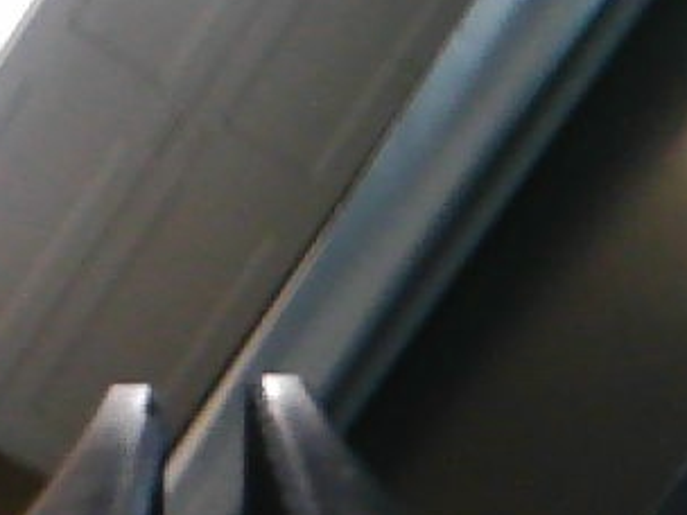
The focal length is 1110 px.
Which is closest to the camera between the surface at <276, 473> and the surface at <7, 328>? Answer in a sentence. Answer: In the comparison between the surface at <276, 473> and the surface at <7, 328>, the closer to the camera is the surface at <276, 473>.
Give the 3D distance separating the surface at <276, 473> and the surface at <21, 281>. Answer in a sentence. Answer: The vector from the surface at <276, 473> to the surface at <21, 281> has a length of 276 centimeters.
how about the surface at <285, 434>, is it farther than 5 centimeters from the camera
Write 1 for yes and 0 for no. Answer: 1
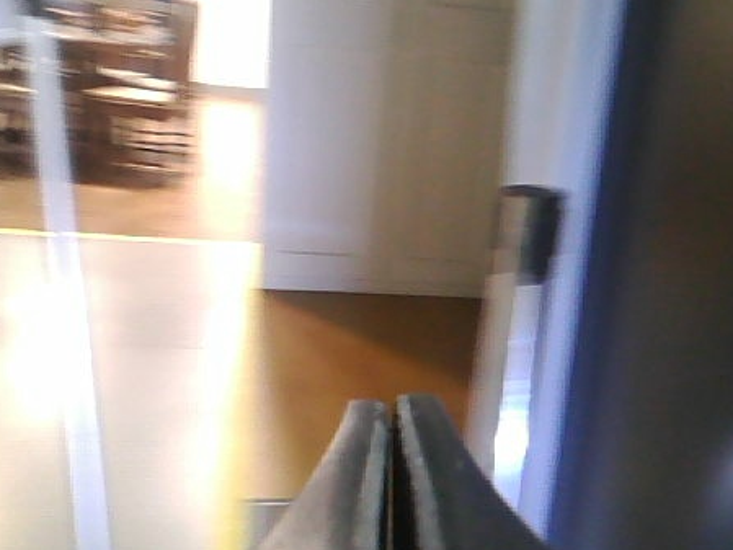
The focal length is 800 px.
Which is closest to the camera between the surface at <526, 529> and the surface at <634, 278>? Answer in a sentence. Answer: In the comparison between the surface at <526, 529> and the surface at <634, 278>, the closer to the camera is the surface at <526, 529>.
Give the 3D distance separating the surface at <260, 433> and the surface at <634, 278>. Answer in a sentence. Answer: The vector from the surface at <260, 433> to the surface at <634, 278> has a length of 125 centimeters.
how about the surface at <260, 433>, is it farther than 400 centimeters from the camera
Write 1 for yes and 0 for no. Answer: 0
